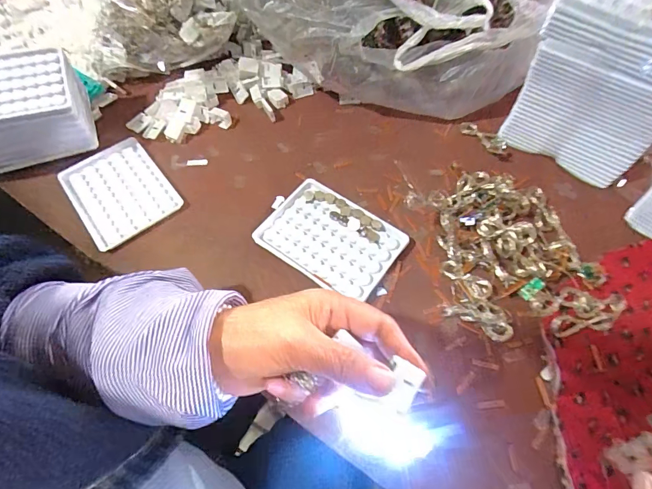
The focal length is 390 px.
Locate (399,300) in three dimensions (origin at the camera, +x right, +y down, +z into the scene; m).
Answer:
(0.069, 0.053, 0.366)

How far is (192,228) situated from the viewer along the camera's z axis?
408 millimetres

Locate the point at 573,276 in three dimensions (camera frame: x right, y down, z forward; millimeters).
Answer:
(226, 29, 353)

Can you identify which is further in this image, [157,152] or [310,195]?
[157,152]

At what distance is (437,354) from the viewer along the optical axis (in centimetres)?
34.0

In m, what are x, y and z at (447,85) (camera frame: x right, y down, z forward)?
(0.144, -0.189, 0.457)

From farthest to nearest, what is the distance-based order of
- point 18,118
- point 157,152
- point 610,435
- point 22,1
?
point 22,1, point 157,152, point 18,118, point 610,435

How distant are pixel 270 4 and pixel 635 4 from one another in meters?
0.334

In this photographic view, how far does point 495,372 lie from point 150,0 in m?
0.537

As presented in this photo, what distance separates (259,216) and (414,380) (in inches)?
9.67

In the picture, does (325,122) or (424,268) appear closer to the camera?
(424,268)

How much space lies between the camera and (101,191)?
441 millimetres

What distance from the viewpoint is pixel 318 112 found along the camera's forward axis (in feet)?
1.614

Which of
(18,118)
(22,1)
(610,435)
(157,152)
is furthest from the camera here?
(22,1)

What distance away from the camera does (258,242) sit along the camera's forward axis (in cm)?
39.2

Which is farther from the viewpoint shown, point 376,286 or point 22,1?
point 22,1

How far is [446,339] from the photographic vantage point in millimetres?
345

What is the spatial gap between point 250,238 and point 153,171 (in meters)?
0.155

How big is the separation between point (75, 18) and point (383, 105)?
0.466 m

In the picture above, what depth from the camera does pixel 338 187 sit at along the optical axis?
0.436 metres

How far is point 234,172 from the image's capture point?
45.0 cm

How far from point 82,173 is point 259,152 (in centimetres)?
20.2

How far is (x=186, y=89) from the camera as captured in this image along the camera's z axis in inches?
19.32
